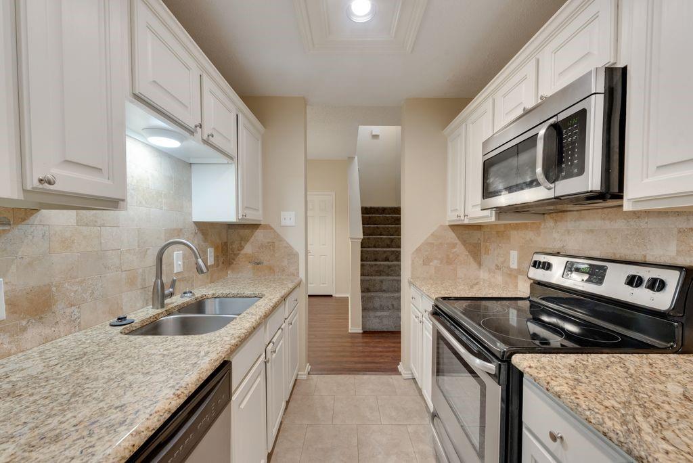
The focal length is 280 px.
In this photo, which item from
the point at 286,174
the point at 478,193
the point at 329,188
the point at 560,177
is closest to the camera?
the point at 560,177

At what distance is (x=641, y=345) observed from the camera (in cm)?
99

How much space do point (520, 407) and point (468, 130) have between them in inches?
69.4

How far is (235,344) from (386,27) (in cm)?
185

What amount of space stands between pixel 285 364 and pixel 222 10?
2161mm

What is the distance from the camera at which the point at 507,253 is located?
83.1 inches

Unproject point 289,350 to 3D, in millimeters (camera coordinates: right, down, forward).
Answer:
(-420, 889, 2088)

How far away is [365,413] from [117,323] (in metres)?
1.67

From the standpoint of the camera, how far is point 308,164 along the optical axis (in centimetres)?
543

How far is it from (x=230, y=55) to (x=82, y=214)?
1.37 metres

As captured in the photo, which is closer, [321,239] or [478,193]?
[478,193]

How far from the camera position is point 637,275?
1.07 meters

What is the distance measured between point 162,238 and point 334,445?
1639 mm

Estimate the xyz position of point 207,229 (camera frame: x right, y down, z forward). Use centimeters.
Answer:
(-108, -2, 218)

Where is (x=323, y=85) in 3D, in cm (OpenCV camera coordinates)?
(-19, -119, 228)

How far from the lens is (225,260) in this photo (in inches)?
96.7

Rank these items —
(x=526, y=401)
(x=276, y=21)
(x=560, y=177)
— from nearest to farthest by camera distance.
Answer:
(x=526, y=401), (x=560, y=177), (x=276, y=21)

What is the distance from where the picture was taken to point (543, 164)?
1141 mm

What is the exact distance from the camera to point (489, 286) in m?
2.08

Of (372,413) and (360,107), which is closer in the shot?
(372,413)

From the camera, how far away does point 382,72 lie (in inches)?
82.1

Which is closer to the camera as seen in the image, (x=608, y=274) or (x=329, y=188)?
(x=608, y=274)

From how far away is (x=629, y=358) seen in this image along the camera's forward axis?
894 mm
